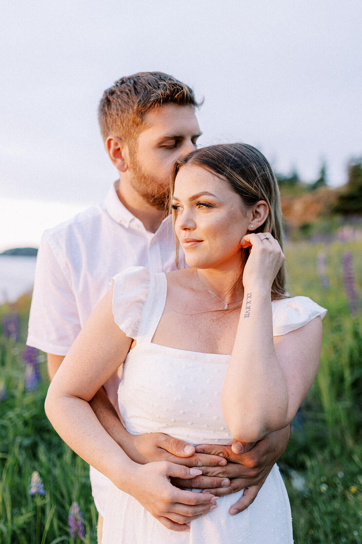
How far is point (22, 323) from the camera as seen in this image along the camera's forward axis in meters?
5.23

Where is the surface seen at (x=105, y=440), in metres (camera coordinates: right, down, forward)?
(-0.29, 0.64, 1.64)

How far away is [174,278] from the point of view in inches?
73.9

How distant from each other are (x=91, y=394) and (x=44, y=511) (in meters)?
1.52

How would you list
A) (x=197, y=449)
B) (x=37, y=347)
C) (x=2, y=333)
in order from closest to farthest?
(x=197, y=449) < (x=37, y=347) < (x=2, y=333)

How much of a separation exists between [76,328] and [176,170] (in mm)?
921

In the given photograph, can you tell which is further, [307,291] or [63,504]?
[307,291]

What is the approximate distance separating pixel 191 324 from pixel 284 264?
63 cm

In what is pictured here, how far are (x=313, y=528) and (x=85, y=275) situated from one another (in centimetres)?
224

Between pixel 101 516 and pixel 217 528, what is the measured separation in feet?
2.67

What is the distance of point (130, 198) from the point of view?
2352 mm

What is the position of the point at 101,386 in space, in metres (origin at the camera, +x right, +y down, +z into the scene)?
(-0.34, 0.49, 1.83)

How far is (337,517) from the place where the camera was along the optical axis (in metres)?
2.81

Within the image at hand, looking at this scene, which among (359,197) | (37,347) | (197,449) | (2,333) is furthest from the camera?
(359,197)

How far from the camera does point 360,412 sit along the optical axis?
3.83 metres

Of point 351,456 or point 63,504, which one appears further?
point 351,456

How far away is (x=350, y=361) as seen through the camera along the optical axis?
13.5 ft

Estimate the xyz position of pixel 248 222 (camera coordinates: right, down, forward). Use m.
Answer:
(0.29, -0.21, 1.81)

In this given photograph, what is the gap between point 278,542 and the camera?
1.66 metres

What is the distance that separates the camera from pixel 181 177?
1.76m

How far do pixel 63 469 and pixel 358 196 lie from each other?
1713 centimetres

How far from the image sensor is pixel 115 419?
1.76 metres
